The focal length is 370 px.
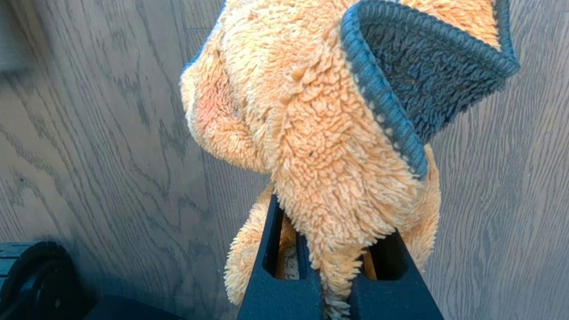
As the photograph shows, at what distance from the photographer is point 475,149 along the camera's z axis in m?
0.44

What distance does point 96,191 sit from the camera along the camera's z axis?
462 millimetres

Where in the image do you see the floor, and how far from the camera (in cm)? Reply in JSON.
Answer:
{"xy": [69, 143], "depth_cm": 43.7}

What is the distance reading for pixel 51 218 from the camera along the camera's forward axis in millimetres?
477

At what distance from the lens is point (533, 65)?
0.40 metres

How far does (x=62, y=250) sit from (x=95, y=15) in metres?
0.30

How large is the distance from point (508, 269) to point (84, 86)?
593mm

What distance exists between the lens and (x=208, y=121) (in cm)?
14.9

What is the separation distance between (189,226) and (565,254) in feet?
1.68

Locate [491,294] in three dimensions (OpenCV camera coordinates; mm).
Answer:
(301, 195, 516)

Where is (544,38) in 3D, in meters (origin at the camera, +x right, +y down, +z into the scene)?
(0.279, -0.131, 0.390)

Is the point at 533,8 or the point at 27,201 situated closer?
the point at 533,8

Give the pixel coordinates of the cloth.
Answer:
(314, 114)

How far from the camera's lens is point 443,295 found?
0.52 metres

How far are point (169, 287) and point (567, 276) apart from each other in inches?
22.34

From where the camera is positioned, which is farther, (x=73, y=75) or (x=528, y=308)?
(x=528, y=308)

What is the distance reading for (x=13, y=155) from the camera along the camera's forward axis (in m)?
0.44

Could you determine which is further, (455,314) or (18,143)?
(455,314)

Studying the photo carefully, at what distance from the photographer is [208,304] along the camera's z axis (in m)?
0.53
